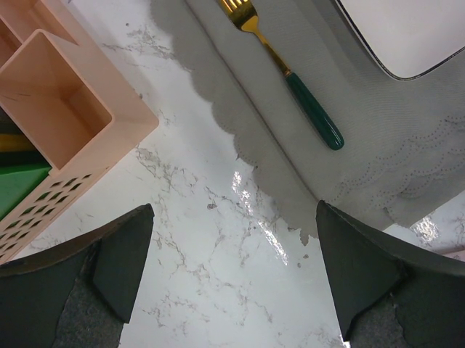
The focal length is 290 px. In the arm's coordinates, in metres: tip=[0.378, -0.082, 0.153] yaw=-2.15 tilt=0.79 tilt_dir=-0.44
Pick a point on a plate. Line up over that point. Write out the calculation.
Plate: pixel (410, 36)
Spot straight below the gripper: (254, 179)
Gap right in the image ≈ 0.131 m
Gap up in the image ≈ 0.123 m
Image right, in the arm's axes = (cos(yaw), sin(yaw)) = (cos(-2.15), sin(-2.15)) = (-0.547, -0.837)
Image up, in the arm's axes = (-sin(yaw), cos(yaw)) = (0.837, -0.547)
Move = gap right × image right + gap up × image up = 0.131 × (-0.547, -0.837) + 0.123 × (0.837, -0.547) = (0.031, -0.177) m
New position = tip + move = (0.378, -0.082) + (0.031, -0.177) = (0.409, -0.259) m
Length of the move = √(0.031² + (-0.177)²) = 0.180 m
Lined up before moving (within 0.02 m)? 0.180 ≥ 0.02, so no
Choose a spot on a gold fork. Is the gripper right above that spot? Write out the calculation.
Gold fork: pixel (241, 11)
Spot straight below the gripper: (254, 179)
Gap right in the image ≈ -0.010 m
Gap up in the image ≈ 0.155 m
Image right, in the arm's axes = (cos(yaw), sin(yaw)) = (cos(-2.15), sin(-2.15)) = (-0.547, -0.837)
Image up, in the arm's axes = (-sin(yaw), cos(yaw)) = (0.837, -0.547)
Move = gap right × image right + gap up × image up = -0.010 × (-0.547, -0.837) + 0.155 × (0.837, -0.547) = (0.135, -0.076) m
New position = tip + move = (0.378, -0.082) + (0.135, -0.076) = (0.513, -0.158) m
Length of the move = √(0.135² + (-0.076)²) = 0.155 m
Lined up (within 0.02 m)? 0.155 ≥ 0.02, so no
